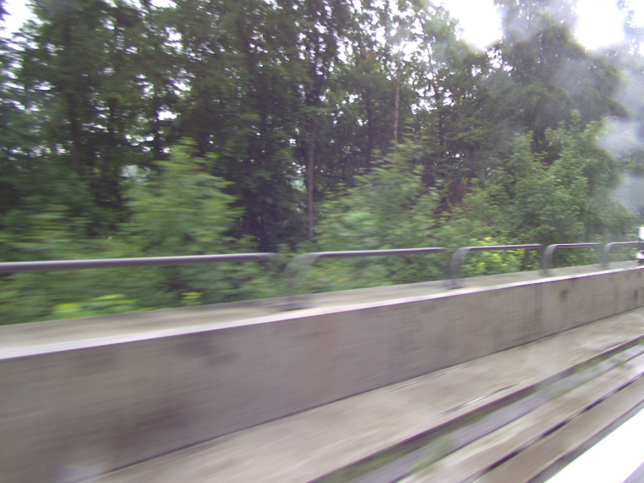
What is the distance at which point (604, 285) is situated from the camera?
255 inches

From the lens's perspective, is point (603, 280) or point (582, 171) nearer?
point (603, 280)

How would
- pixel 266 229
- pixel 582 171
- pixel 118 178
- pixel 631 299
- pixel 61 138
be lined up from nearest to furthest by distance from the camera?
pixel 631 299, pixel 582 171, pixel 118 178, pixel 61 138, pixel 266 229

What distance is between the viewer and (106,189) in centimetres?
1842

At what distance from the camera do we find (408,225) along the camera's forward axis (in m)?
10.7

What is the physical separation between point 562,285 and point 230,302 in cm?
606

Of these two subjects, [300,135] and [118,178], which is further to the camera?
[300,135]

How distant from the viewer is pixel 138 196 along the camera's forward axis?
8729 millimetres

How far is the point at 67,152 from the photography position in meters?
17.1

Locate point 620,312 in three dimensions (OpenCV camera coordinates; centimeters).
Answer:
(476, 109, 693)

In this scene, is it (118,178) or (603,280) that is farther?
(118,178)

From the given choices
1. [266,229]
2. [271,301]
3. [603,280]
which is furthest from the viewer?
[266,229]

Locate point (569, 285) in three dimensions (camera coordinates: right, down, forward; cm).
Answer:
(328, 57, 579)

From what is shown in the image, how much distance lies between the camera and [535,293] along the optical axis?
5.29 meters

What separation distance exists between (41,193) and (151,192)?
23.2 feet

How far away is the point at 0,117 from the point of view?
1523 centimetres

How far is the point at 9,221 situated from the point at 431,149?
65.1 feet

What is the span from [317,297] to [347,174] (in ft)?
59.9

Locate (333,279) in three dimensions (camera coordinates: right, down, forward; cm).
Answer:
(22, 68, 841)

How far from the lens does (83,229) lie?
16.8 m

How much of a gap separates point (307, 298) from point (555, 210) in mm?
9367

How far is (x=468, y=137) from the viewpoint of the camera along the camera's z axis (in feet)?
82.7

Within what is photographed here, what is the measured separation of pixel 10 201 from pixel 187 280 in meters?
10.2
